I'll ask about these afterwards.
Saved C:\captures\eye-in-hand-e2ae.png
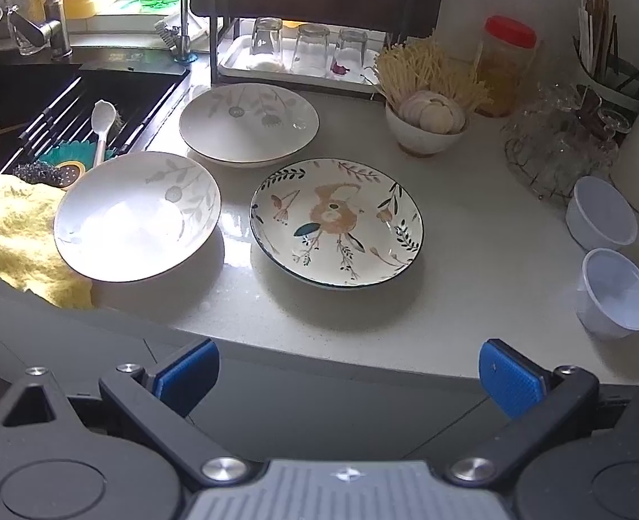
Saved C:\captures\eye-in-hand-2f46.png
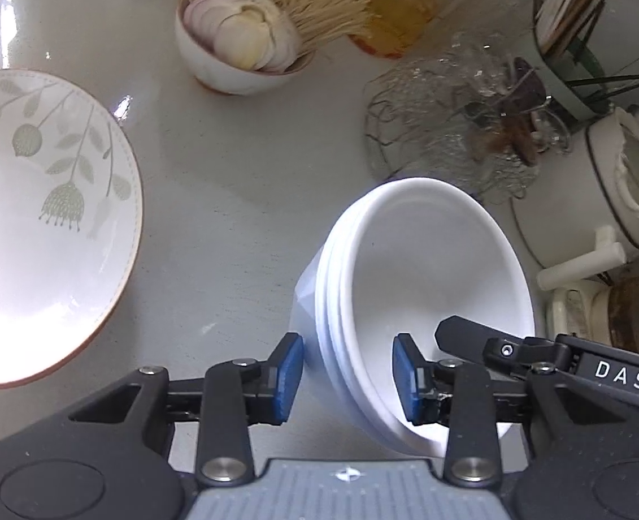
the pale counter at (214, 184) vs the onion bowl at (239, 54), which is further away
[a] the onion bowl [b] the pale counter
[b]
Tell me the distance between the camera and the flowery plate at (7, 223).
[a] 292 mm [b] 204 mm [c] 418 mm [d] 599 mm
[b]
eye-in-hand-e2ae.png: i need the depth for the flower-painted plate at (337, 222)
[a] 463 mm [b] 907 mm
[a]
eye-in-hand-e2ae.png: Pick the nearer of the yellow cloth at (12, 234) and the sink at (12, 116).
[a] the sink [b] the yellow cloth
[b]
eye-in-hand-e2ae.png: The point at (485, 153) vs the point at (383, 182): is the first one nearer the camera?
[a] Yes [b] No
[b]
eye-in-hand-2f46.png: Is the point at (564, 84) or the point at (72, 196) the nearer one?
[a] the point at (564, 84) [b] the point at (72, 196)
[b]
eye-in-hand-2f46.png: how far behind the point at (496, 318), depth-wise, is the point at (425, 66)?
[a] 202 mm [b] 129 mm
[b]
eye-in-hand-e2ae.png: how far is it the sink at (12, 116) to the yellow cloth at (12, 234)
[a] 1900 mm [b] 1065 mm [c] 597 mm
[c]
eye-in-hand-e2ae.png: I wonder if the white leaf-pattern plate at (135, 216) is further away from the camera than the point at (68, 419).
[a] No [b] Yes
[b]
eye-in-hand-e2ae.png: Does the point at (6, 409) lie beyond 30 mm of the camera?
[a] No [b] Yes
[b]
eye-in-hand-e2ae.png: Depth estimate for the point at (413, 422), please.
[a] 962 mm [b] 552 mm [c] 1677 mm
[b]
